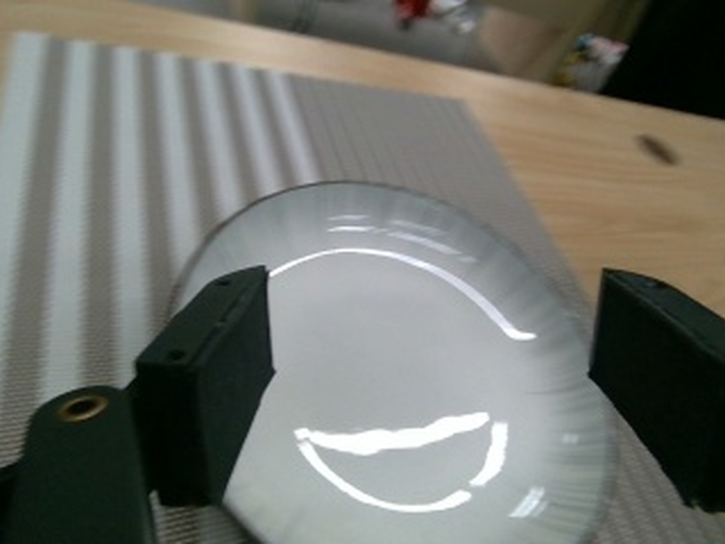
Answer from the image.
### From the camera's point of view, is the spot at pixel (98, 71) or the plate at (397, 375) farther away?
The spot at pixel (98, 71)

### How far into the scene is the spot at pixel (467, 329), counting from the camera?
~236 millimetres

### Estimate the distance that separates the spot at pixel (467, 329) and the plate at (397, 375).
~44 millimetres

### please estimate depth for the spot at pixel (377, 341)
~223 millimetres

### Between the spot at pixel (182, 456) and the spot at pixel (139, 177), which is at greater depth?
The spot at pixel (139, 177)

